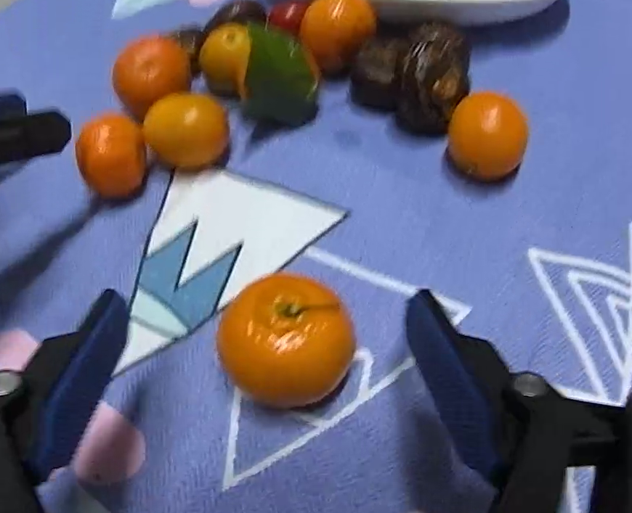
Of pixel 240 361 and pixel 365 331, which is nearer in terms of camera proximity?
pixel 240 361

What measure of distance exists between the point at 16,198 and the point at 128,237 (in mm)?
85

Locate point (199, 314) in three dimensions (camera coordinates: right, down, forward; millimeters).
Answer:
(-42, 22, 158)

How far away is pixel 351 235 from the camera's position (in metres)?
0.174

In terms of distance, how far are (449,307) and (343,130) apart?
0.102 metres

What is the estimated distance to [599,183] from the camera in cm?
17.3

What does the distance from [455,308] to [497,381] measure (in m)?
0.073

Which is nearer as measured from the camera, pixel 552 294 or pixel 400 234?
pixel 552 294

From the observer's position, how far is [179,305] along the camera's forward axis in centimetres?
16.1

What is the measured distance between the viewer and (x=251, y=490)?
12.1 cm

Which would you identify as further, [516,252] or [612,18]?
[612,18]

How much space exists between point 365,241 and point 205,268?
2.47 inches

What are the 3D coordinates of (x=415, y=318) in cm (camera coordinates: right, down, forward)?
(2.6, 1.7, 11.4)

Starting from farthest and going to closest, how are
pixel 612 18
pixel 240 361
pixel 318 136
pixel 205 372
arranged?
pixel 612 18, pixel 318 136, pixel 205 372, pixel 240 361

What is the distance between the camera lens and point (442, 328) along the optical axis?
10.0 cm

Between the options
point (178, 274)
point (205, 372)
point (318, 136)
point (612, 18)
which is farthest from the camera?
point (612, 18)

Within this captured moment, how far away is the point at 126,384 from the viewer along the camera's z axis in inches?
5.61

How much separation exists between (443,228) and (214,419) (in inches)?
4.30

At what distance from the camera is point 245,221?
182 mm

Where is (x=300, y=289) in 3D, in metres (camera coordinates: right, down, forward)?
(-0.004, 0.009, 0.127)

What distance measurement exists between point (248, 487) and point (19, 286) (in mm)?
133

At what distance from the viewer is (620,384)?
0.124 meters

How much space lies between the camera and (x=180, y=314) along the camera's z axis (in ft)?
0.521
